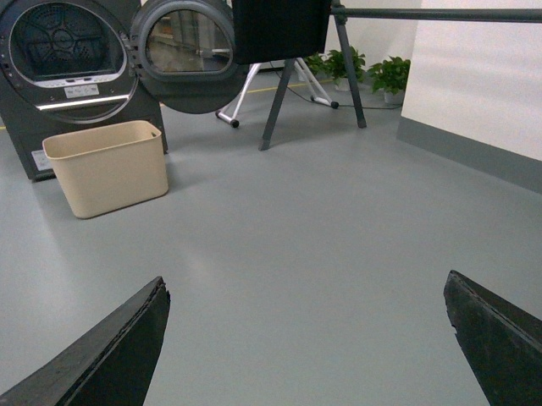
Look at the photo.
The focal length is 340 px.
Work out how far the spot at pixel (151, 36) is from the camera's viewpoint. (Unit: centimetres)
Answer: 131
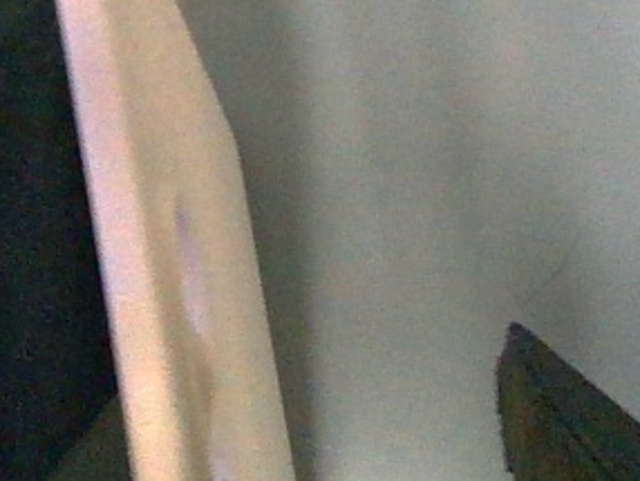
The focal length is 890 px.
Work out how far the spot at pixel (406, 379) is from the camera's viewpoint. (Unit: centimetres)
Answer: 28
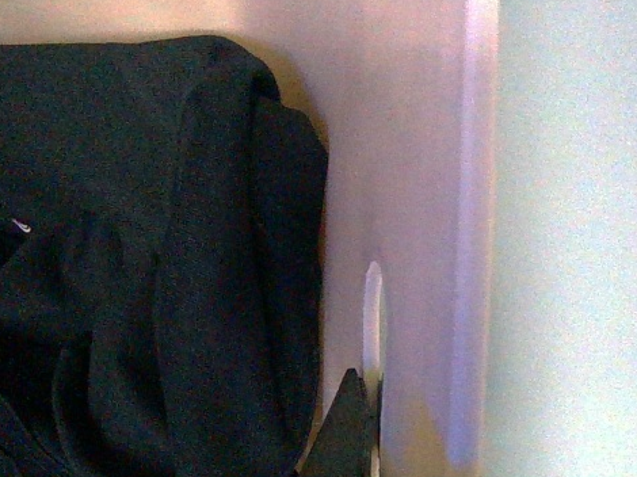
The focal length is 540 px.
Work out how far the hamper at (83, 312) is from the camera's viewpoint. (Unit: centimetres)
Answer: 22
